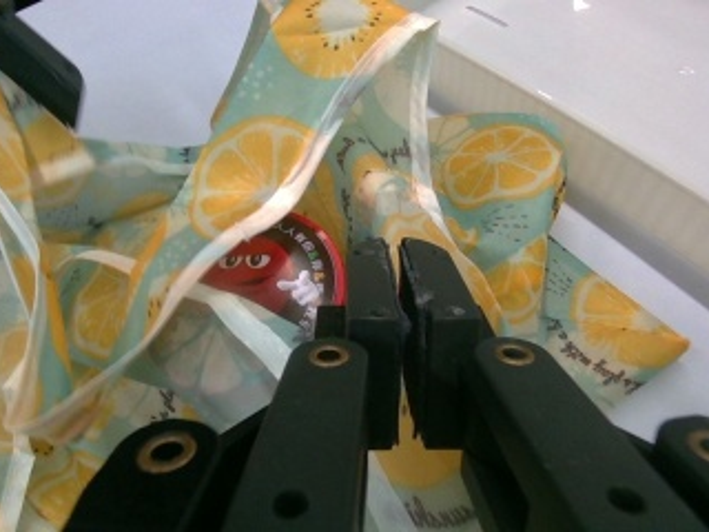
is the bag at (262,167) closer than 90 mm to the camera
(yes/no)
no
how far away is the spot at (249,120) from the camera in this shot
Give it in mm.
around 137 mm
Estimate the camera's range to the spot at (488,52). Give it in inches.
around 12 in
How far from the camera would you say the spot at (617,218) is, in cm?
around 22 cm
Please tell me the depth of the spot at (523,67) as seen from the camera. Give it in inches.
around 11 in
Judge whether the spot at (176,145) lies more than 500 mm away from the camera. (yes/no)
no
